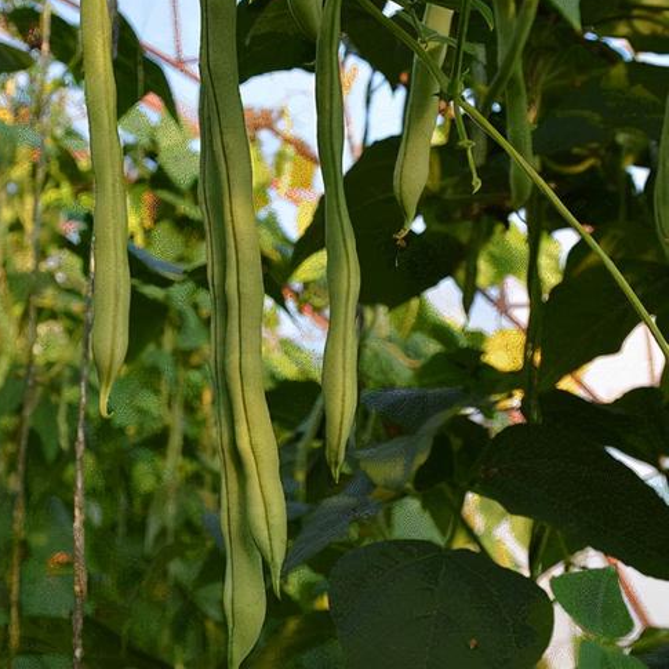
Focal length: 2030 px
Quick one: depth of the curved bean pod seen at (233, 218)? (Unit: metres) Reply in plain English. About 0.599m.
